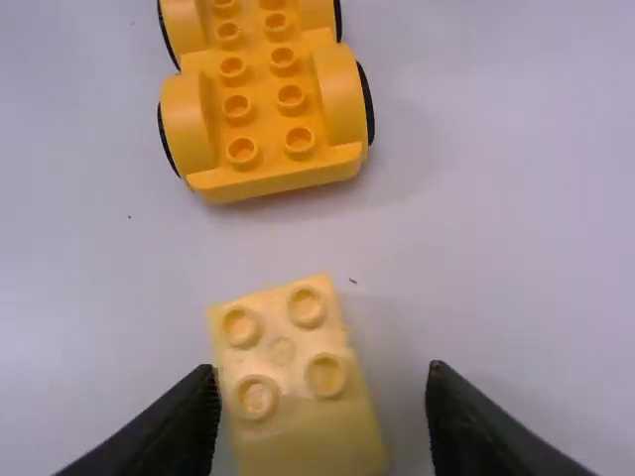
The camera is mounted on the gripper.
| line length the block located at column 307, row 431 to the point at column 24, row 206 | 12 centimetres |
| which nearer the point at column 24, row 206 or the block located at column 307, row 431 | The block located at column 307, row 431 |
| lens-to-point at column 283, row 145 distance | 11 centimetres |
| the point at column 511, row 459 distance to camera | 5 centimetres |
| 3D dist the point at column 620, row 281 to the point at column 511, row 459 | 8 centimetres |
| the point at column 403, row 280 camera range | 11 centimetres |
